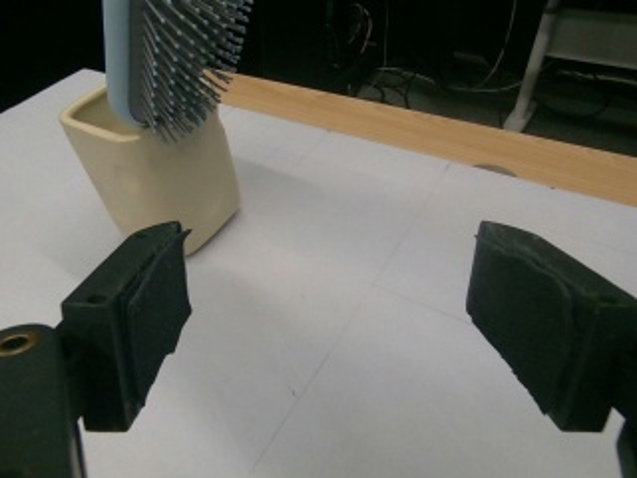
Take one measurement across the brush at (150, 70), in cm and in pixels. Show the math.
True span ≈ 6.6 cm
Edges: (106, 70), (233, 70)
Span in pixels = 233 - 106 = 127 px
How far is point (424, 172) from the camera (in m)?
0.362
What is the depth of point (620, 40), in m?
1.272
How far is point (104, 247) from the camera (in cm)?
33.9
